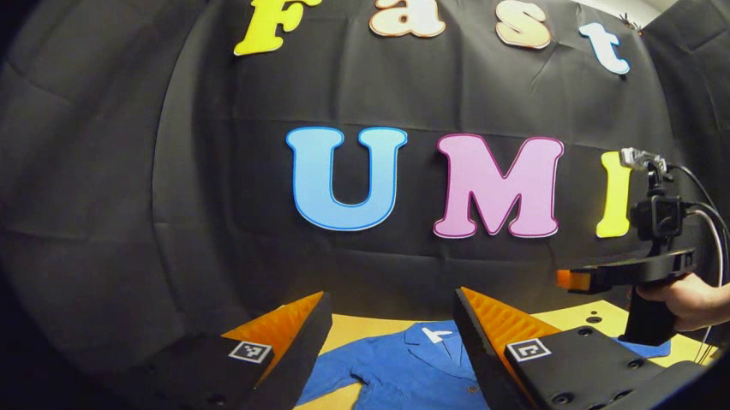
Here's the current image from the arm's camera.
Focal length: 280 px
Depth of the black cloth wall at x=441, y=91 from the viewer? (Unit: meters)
0.789 m
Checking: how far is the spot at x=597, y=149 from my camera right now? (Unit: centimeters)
73.6 cm
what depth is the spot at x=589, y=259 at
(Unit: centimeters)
77.5 cm
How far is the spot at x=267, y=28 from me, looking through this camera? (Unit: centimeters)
82.4 cm
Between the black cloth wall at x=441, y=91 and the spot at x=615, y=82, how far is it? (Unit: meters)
0.846 m
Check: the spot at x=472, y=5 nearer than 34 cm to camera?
No
